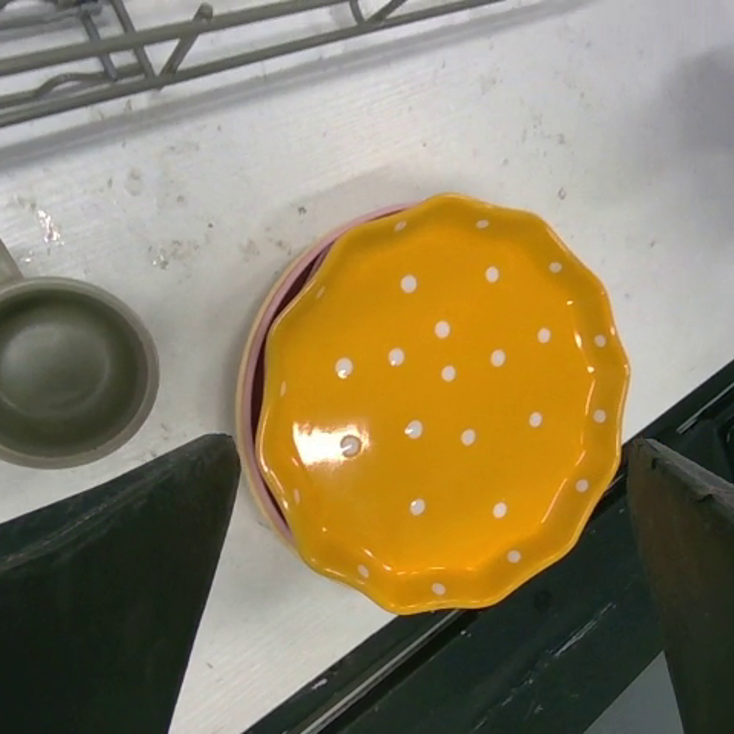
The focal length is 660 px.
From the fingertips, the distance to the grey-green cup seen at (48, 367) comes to 7.8 in.
